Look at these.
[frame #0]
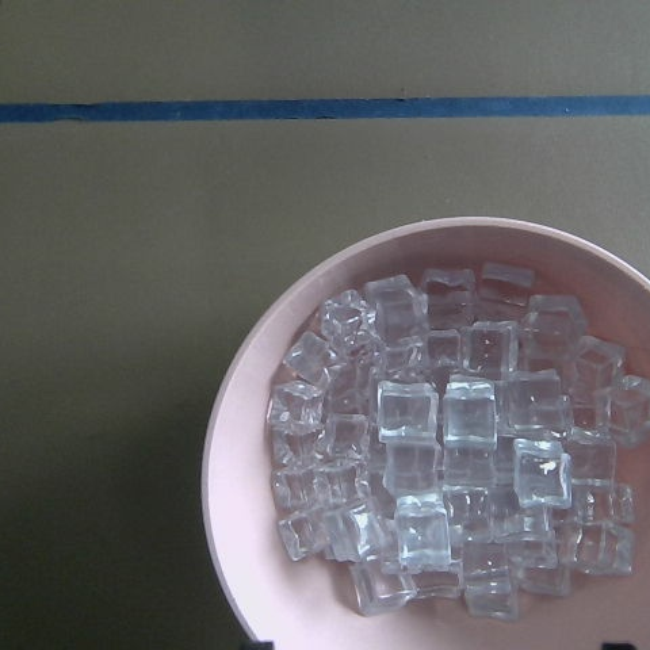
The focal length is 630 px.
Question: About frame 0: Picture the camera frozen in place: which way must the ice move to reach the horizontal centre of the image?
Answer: left

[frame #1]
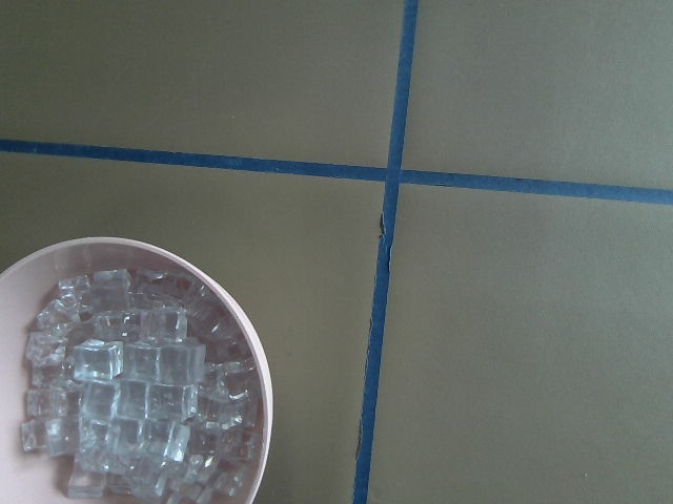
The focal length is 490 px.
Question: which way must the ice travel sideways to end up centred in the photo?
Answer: right

